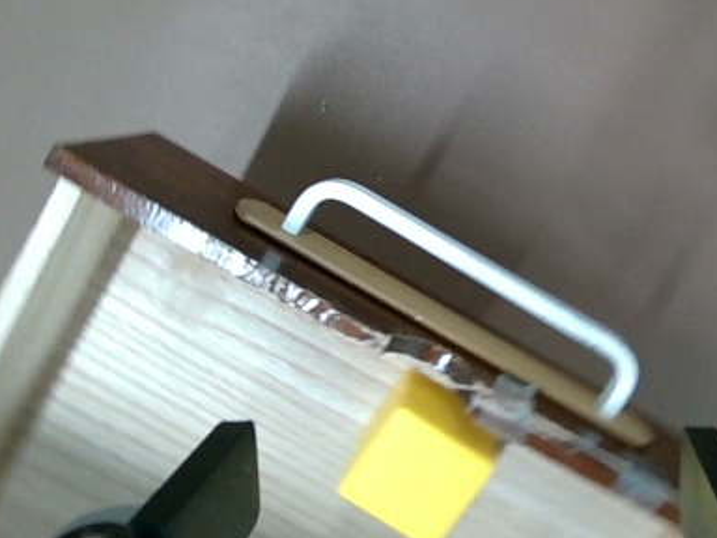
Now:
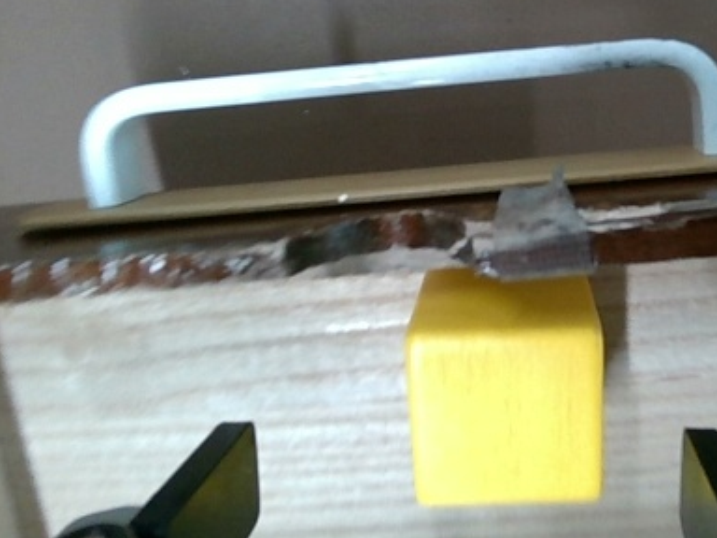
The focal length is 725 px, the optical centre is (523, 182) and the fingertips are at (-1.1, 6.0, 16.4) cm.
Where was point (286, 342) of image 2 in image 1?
[306, 345]
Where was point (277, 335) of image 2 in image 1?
[304, 338]
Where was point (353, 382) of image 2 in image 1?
[325, 390]
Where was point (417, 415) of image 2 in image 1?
[371, 447]
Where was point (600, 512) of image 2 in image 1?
out of view
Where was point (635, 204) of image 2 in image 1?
[556, 421]
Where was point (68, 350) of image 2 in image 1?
[175, 263]
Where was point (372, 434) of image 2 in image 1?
[314, 427]
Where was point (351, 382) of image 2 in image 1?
[324, 389]
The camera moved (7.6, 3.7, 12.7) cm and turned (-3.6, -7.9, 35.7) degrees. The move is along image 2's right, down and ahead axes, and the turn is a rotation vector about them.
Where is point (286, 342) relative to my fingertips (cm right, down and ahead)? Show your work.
Same point in image 1: (306, 345)
Lens distortion: small
With the camera's turn undone = (306, 345) rotated by (3.6, 7.9, -35.7) degrees = (524, 360)
Shift in x = 524 - 286 = 238 px
Pixels from centre = 524 - 523 = 1 px
Depth = (focal length * move right - pixels from centre * move ahead) / shift = (725 * 7.6 - 1 * 12.7) / 238 = (5510 - 12.7) / 238 = 5497.3 / 238 = 23.1 cm
Right of the camera = (x - centre x) * depth / focal length = (286 - 523) * 23.1 / 725 = -7.6 cm
Down from the camera = (y - centre y) * depth / focal length = (342 - 182) * 23.1 / 725 = 5.1 cm
Offset = (right, down, depth) - fingertips = (-7.6, 5.1, 23.1) - (-1.1, 6.0, 16.4) = (-6.5, -0.9, 6.7) cm
Between the fingers? no
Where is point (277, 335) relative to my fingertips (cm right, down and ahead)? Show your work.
Same point in image 1: (304, 338)
Lens distortion: small
With the camera's turn undone = (304, 338) rotated by (3.6, 7.9, -35.7) degrees = (518, 356)
Shift in x = 518 - 277 = 241 px
Pixels from centre = 518 - 523 = -5 px
Depth = (focal length * move right - pixels from centre * move ahead) / shift = (725 * 7.6 - (-5) * 12.7) / 241 = (5510 - (-63.5)) / 241 = 5573.5 / 241 = 23.1 cm
Right of the camera = (x - centre x) * depth / focal length = (277 - 523) * 23.1 / 725 = -7.8 cm
Down from the camera = (y - centre y) * depth / focal length = (335 - 182) * 23.1 / 725 = 4.9 cm
Offset = (right, down, depth) - fingertips = (-7.8, 4.9, 23.1) - (-1.1, 6.0, 16.4) = (-6.7, -1.1, 6.7) cm
Between the fingers? no
